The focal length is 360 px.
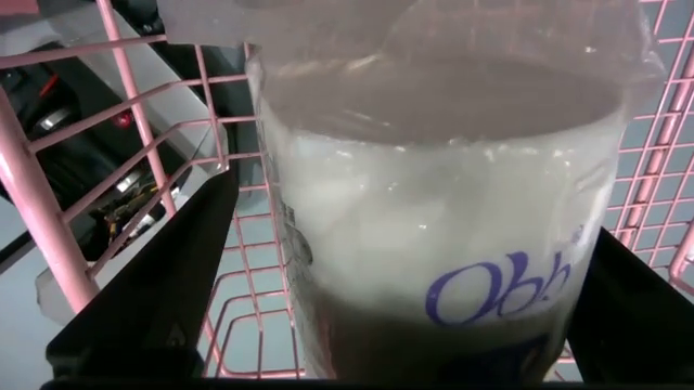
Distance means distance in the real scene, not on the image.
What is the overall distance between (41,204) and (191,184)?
1.904 ft

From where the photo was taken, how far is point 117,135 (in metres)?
0.595

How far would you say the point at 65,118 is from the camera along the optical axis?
0.592 m

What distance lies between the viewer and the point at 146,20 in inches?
21.25

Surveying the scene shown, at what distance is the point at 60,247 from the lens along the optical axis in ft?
0.335

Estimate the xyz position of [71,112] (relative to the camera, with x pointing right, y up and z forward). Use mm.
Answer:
(-448, 135, 584)

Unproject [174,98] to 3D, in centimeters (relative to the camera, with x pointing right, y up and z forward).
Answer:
(-27.3, 15.4, 57.1)

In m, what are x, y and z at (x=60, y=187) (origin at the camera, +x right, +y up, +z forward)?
(-0.497, 0.012, 0.624)

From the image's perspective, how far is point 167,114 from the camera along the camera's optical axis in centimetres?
57.8

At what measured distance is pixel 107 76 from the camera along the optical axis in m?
0.544

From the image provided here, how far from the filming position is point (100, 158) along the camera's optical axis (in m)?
0.629

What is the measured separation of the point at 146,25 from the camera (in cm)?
53.8

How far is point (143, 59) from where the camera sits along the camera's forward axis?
0.534 metres
